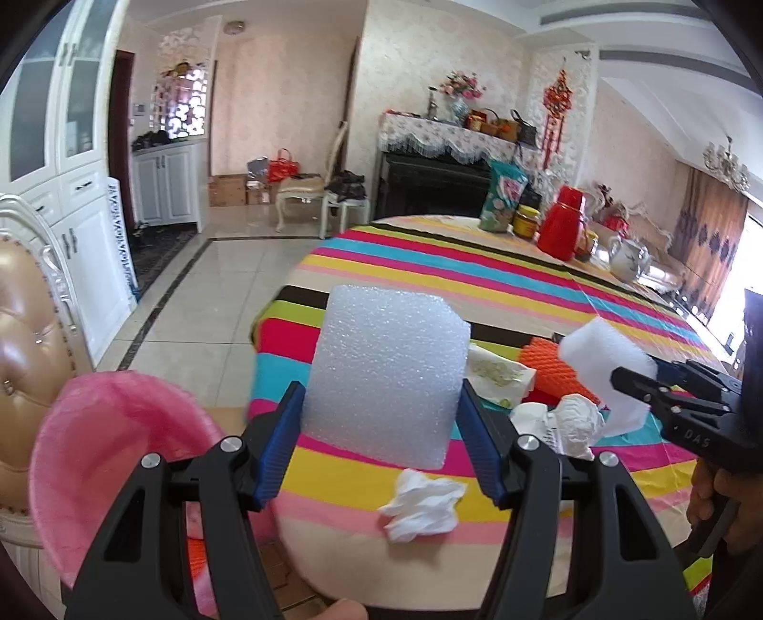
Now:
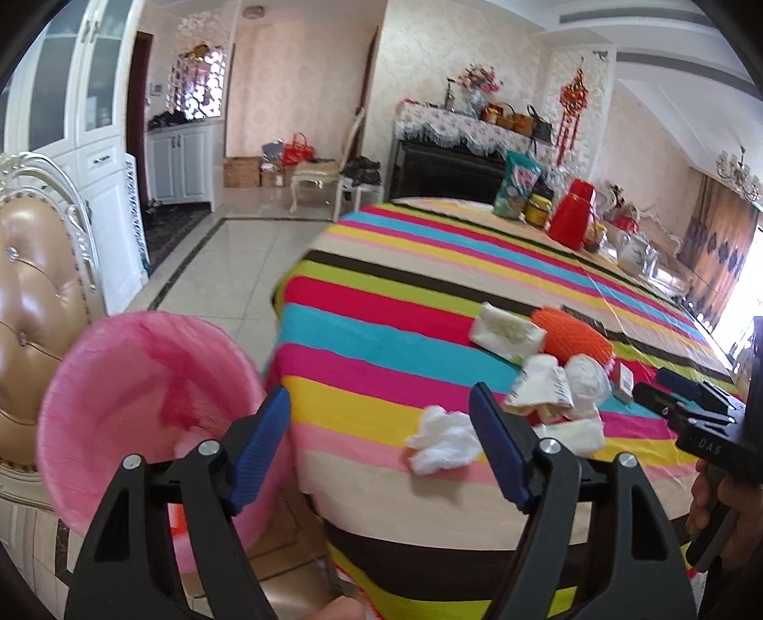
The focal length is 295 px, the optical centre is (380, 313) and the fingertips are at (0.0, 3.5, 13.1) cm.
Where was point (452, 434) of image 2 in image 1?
[428, 506]
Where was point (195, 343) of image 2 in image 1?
[166, 403]
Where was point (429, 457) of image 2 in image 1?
[405, 527]
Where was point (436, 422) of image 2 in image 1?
[411, 493]
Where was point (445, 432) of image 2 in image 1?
[420, 503]
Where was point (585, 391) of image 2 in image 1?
[578, 434]
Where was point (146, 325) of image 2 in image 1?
[117, 385]
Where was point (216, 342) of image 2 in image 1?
[185, 405]
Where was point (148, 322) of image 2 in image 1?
[119, 383]
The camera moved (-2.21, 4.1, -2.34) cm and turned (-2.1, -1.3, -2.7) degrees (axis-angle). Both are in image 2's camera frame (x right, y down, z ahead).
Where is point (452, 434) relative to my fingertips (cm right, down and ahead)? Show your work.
Same point in image 1: (428, 506)
Lens distortion: too large to triangulate
Estimated depth: about 20.5 cm
Right of the camera: about 5.5 cm
Down from the camera: about 9.1 cm
Offset = (right, down, depth) - fingertips = (5.5, 9.1, 20.5) - (0.0, 3.5, 13.1) = (5.5, 5.6, 7.4) cm
Between the fingers? no
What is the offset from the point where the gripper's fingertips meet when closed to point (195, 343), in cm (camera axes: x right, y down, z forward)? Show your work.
Same point in image 1: (166, 403)
Lens distortion: too large to triangulate
Estimated depth: about 26.0 cm
Right of the camera: about -19.0 cm
Down from the camera: about 3.0 cm
Offset = (right, down, depth) - fingertips = (-19.0, 3.0, 26.0) - (0.0, 3.5, 13.1) = (-19.0, -0.5, 12.9) cm
Between the fingers? no
